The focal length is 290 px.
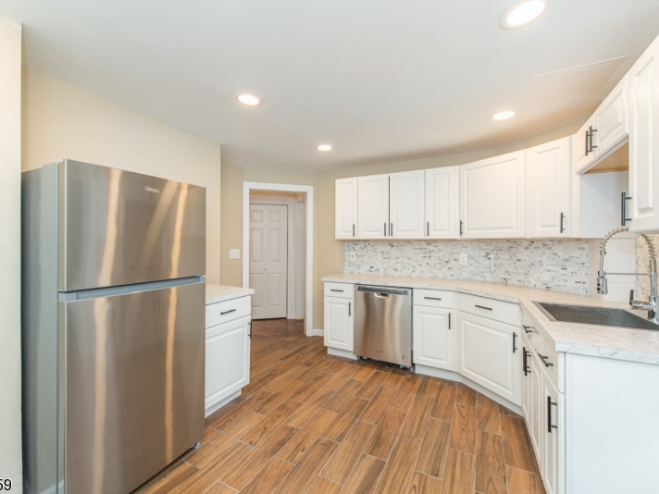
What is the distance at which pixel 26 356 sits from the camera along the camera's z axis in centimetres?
130

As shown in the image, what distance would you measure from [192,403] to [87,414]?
58 cm

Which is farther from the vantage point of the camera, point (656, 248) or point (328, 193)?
point (328, 193)

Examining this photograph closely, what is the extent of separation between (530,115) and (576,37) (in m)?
0.97

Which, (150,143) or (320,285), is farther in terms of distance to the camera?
(320,285)

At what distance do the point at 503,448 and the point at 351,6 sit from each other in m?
2.55

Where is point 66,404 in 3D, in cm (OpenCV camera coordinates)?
(-109, 65, 117)

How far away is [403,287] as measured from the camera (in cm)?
296

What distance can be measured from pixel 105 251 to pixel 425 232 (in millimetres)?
2774

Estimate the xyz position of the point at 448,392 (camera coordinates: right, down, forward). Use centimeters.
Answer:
(103, 127, 259)

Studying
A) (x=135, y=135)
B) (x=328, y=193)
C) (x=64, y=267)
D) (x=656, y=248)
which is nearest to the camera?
(x=64, y=267)

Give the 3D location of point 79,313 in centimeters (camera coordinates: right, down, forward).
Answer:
(-106, 28, 120)

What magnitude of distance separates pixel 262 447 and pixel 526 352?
5.95 ft

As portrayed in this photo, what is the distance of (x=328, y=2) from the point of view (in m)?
1.20

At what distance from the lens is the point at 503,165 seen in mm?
2642

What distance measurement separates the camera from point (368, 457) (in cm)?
178

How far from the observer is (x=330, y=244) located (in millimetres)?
4081

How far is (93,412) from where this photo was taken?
4.11 ft

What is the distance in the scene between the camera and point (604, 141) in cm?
161

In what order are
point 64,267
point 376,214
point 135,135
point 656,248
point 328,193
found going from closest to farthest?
point 64,267 → point 656,248 → point 135,135 → point 376,214 → point 328,193

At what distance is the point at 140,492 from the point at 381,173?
140 inches

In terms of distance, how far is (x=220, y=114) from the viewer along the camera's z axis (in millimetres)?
2219

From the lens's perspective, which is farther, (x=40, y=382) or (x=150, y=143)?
(x=150, y=143)
